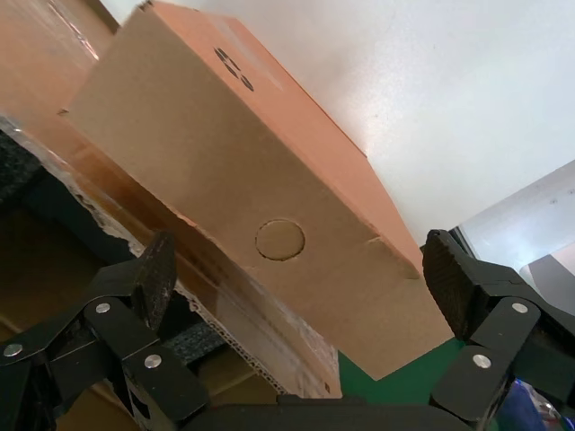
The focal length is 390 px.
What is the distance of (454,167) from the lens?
429mm

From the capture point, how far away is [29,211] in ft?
1.45

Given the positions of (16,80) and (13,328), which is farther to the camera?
(13,328)

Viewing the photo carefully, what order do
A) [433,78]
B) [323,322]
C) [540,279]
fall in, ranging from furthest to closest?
[540,279], [433,78], [323,322]

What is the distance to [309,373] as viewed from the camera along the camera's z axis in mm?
292

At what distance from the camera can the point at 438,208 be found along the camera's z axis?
1.490 feet

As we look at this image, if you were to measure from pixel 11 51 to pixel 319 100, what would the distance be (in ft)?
0.83

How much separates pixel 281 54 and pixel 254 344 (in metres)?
0.26

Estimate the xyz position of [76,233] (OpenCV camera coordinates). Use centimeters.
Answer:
(-25.6, 2.2, 46.0)

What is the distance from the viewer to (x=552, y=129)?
0.41 m

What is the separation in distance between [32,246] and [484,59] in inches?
20.71

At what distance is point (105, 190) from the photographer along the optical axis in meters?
0.20

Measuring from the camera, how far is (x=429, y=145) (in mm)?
415

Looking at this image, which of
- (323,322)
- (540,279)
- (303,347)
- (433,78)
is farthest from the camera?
(540,279)

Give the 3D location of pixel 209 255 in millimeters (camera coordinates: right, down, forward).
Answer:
(-52, 27, 258)

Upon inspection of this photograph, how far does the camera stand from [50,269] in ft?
1.51

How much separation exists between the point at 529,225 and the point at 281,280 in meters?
0.93

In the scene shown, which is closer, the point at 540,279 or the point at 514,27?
the point at 514,27

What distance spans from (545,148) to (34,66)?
467 millimetres

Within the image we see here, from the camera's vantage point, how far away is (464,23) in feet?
1.18

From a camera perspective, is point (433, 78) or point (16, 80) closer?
point (16, 80)

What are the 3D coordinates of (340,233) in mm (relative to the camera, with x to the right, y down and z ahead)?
(22, 7, 166)

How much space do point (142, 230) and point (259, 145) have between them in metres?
0.10
